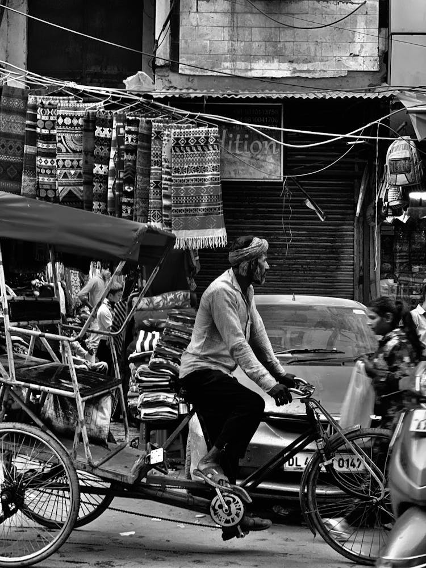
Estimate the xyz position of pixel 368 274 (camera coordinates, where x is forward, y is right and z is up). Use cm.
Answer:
(1107, 213, 14)

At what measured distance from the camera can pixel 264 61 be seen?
1116cm

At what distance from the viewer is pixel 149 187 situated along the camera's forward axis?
9.27 m

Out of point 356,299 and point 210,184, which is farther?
point 356,299

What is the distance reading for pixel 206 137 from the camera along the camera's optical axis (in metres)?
9.27

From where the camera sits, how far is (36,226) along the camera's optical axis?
4504 millimetres

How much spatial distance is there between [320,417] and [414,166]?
4536mm

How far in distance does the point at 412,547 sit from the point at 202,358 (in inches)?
91.9

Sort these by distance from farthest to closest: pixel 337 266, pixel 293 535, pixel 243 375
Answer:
pixel 337 266 > pixel 243 375 > pixel 293 535

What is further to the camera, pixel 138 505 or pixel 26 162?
pixel 26 162

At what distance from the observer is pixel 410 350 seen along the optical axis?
5.07m

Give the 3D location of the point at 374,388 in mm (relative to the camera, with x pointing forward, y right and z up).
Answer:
(5023, 996, -648)

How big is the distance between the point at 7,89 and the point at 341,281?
5.00 meters

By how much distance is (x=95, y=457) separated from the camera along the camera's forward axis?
186 inches

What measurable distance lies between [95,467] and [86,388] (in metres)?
0.47

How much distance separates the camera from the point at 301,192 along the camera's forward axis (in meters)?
11.0

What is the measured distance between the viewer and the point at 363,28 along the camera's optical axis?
11.2m

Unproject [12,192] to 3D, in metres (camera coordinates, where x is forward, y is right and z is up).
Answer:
(9.31, -2.30, 1.05)

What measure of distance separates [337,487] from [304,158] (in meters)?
6.67

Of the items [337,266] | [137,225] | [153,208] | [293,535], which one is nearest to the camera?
[137,225]

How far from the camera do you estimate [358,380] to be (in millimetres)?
5027

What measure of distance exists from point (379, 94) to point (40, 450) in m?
6.12

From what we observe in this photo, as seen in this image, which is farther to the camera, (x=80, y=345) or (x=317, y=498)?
(x=80, y=345)
